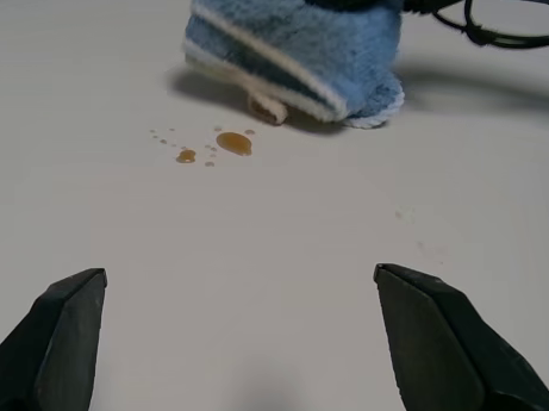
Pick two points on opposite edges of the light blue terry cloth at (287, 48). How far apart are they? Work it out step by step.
Actual span: about 15.7 cm
Edge pixels: (183, 44), (395, 54)
Span in the image = sqrt((395 - 183)^2 + (54 - 44)^2) = 212 px
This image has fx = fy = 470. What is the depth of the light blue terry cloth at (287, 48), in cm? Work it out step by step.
Depth = focal length * actual span / span in the image = 470 * 15.7 / 212 = 34.8 cm
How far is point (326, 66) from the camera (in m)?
0.323
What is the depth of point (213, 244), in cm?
25.5
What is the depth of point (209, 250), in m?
0.252
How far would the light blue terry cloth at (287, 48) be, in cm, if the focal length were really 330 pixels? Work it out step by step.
Depth = focal length * actual span / span in the image = 330 * 15.7 / 212 = 24.4 cm
